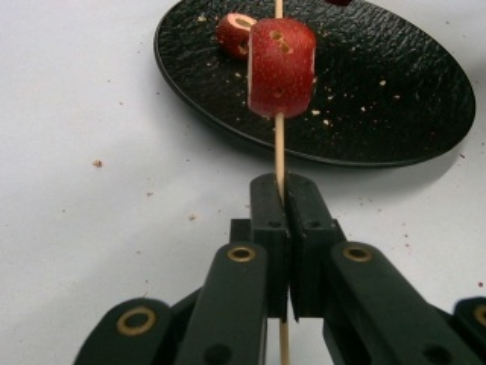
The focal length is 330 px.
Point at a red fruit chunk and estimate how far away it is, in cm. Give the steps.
Location: (283, 38)
Edges: (250, 66), (314, 69)
Span in pixels = sqrt((314 - 250)^2 + (69 - 66)^2) = 64 px
Physical span: about 1.7 cm
Depth = focal length * physical span / span in pixels = 330 * 1.7 / 64 = 8.8 cm
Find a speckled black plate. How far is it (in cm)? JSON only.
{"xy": [388, 117], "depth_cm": 20.0}
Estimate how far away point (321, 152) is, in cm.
15.8
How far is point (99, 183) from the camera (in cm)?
15.7
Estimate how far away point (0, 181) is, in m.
0.15
